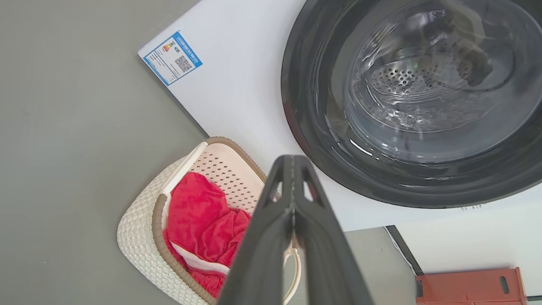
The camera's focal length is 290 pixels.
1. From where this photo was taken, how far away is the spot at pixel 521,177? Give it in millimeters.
Looks like 445 mm.
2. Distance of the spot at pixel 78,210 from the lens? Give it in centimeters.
Roughly 44.3 cm.
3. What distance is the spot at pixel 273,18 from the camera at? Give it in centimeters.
The depth is 42.0 cm.
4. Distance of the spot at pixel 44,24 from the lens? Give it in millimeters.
I'd estimate 456 mm.
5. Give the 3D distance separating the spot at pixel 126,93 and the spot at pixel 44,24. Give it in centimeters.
Around 15.9 cm.
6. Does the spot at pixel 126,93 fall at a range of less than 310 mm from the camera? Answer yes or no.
no
